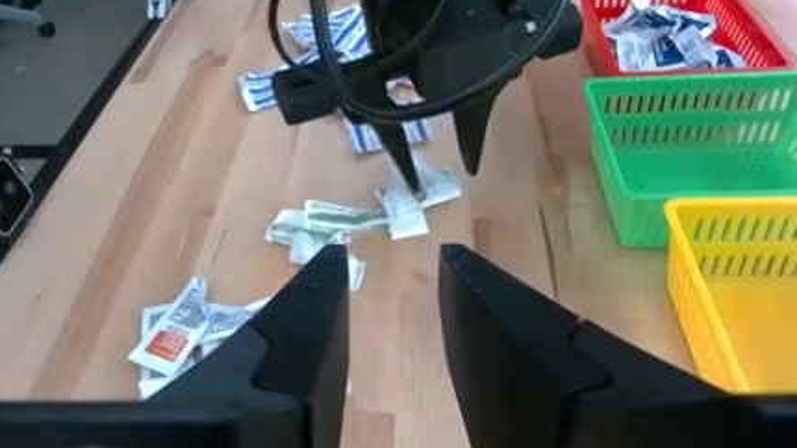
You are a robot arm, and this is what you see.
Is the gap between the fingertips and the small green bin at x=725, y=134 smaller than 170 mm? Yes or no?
no
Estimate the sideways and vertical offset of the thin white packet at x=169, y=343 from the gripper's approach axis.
left: 113 mm; down: 154 mm
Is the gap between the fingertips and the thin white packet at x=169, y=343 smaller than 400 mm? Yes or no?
yes
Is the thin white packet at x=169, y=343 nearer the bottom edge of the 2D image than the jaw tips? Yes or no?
yes
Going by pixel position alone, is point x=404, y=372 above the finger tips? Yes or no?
no
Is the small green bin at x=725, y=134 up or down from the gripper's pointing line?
down
